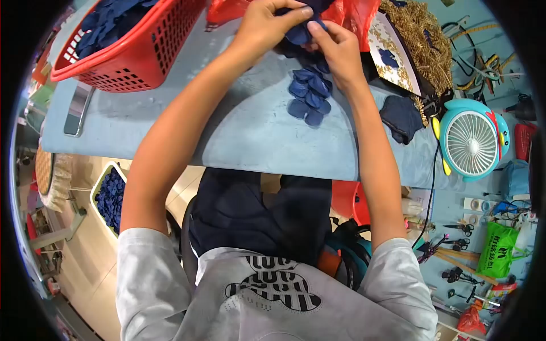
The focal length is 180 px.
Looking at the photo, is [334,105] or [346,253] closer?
[334,105]

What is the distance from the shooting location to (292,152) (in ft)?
0.802

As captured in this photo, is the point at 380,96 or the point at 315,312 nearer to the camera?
the point at 315,312

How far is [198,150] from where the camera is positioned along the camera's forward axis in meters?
0.204

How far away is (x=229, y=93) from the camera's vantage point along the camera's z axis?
21.1 cm

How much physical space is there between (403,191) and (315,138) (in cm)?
142.9

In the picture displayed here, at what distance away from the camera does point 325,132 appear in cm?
25.2

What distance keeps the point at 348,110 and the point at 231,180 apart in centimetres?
28.3

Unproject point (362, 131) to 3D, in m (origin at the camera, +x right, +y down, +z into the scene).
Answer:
(0.128, -0.063, 0.232)

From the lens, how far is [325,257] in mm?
411

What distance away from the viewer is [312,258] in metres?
0.400

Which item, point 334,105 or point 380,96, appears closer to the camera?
point 334,105

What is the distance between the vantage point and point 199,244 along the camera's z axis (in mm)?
368

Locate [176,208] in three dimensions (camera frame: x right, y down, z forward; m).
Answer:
(-0.556, 0.195, 0.845)

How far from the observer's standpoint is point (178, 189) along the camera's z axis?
870 millimetres

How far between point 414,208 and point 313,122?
136.8cm

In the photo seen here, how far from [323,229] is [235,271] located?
27.7cm

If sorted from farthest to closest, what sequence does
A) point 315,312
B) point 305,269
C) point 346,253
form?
point 346,253
point 305,269
point 315,312

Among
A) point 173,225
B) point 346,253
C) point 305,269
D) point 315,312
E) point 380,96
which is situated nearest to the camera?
point 315,312

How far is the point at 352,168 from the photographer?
0.892 ft

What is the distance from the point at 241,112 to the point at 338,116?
15.1 centimetres

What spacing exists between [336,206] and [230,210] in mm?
882

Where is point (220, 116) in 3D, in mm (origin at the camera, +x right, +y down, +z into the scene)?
(-73, -75, 211)
